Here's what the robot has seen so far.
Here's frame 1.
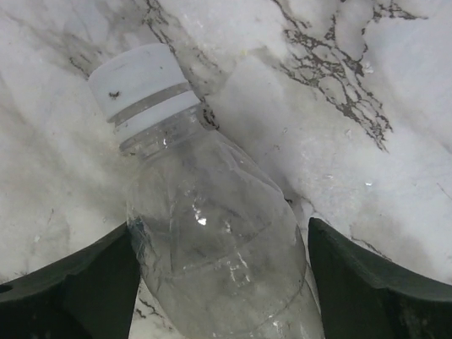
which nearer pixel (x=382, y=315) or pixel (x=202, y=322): Pixel (x=382, y=315)
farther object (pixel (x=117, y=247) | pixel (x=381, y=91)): Pixel (x=381, y=91)
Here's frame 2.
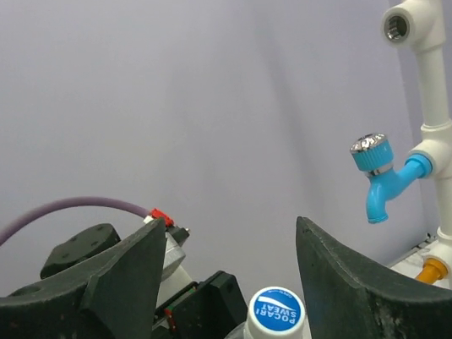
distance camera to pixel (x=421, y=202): 85.0 centimeters
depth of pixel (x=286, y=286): 76.7 centimeters
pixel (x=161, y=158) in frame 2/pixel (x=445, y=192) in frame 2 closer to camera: Pixel (x=445, y=192) in frame 2
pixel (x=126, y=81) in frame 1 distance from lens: 12.8 centimeters
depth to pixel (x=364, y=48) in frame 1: 14.2 centimeters
